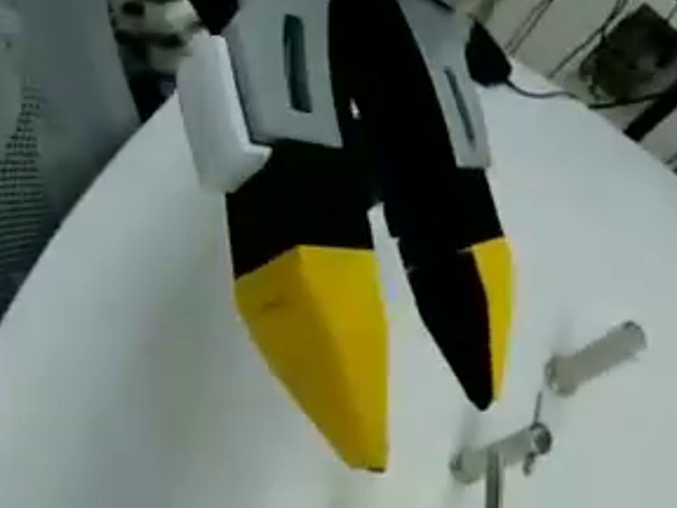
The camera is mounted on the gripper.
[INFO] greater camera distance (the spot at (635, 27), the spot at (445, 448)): The spot at (635, 27).
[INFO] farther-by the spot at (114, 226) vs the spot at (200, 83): 0.15 m.
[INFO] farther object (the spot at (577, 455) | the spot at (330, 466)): The spot at (577, 455).
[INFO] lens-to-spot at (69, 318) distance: 0.21 m.
